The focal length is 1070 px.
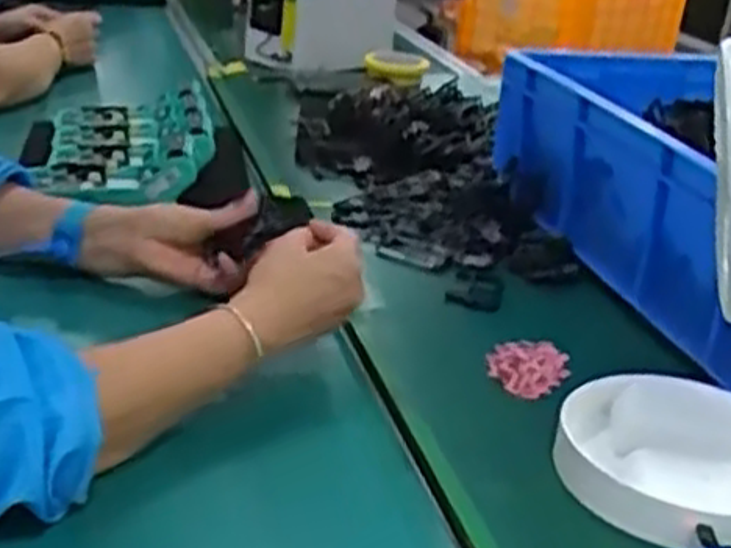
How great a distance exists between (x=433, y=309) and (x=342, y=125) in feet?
1.211

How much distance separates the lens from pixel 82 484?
58.8cm

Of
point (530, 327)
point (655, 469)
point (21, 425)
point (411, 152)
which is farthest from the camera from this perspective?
point (411, 152)

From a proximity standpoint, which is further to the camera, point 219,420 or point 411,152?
point 411,152

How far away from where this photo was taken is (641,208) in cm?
83.3

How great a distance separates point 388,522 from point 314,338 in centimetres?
13.7

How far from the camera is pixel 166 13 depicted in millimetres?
1698

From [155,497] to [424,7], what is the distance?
1.430 metres

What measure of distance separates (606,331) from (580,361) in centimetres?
6.2

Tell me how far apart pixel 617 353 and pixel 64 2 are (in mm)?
982

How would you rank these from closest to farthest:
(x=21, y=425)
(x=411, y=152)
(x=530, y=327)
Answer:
(x=21, y=425) → (x=530, y=327) → (x=411, y=152)

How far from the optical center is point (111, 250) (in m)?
0.836

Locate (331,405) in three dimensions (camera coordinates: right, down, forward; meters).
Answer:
(-0.023, 0.090, 0.729)

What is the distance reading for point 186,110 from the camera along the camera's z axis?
1041 millimetres

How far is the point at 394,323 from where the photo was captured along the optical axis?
0.830 m

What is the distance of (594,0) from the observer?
2.223 metres

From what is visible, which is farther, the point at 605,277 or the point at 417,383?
the point at 605,277

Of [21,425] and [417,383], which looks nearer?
[21,425]

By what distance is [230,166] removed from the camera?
3.826ft

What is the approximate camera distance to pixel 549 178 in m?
0.954

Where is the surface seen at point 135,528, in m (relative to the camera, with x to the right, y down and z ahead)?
(-0.138, 0.153, 0.635)

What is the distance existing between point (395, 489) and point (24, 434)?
0.853ft

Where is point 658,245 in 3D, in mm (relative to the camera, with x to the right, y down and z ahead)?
(220, -21, 809)
